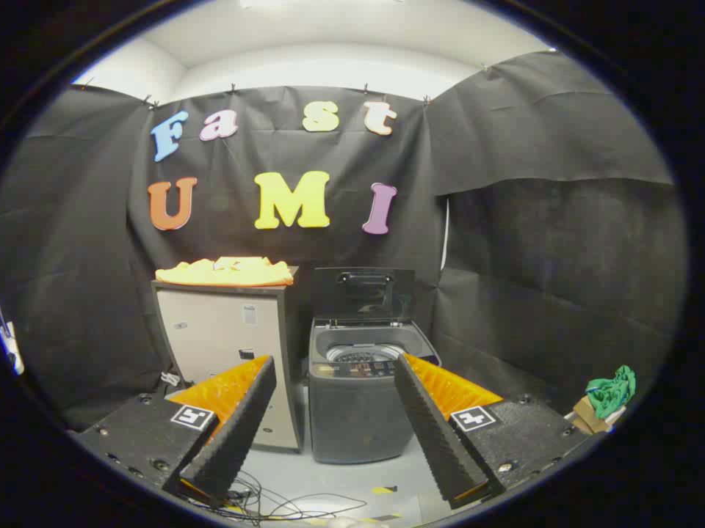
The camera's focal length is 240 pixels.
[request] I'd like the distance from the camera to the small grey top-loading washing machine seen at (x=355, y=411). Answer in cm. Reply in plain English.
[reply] The range from the camera to the small grey top-loading washing machine seen at (x=355, y=411) is 51.7 cm.
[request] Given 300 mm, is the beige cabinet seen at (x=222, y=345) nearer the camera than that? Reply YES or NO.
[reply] NO.
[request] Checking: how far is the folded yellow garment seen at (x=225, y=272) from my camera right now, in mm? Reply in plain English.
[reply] The depth of the folded yellow garment seen at (x=225, y=272) is 551 mm.
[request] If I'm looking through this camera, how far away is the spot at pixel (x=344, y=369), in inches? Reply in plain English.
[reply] From the viewpoint of this photo, the spot at pixel (x=344, y=369) is 21.7 in away.
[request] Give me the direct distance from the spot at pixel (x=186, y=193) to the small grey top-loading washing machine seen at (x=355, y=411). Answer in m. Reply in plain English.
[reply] The estimated distance from the small grey top-loading washing machine seen at (x=355, y=411) to the spot at pixel (x=186, y=193) is 1.262 m.
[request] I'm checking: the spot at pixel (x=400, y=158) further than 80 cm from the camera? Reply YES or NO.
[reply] YES.
